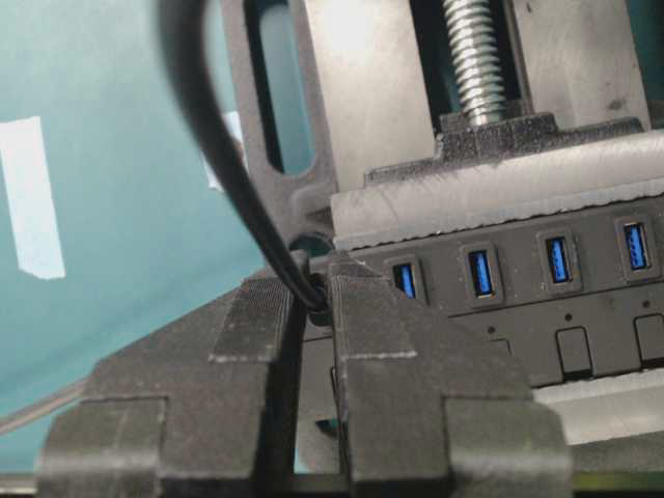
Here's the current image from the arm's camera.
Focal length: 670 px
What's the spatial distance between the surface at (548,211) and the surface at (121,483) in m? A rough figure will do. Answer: 0.14 meters
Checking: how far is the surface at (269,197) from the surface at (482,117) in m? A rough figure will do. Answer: 0.08 meters
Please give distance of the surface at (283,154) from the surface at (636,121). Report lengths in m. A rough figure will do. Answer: 0.12 meters
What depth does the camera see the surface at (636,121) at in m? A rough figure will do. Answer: 0.19 meters
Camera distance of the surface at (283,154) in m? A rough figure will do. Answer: 0.25 meters
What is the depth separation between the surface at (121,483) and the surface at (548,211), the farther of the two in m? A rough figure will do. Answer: 0.11 meters
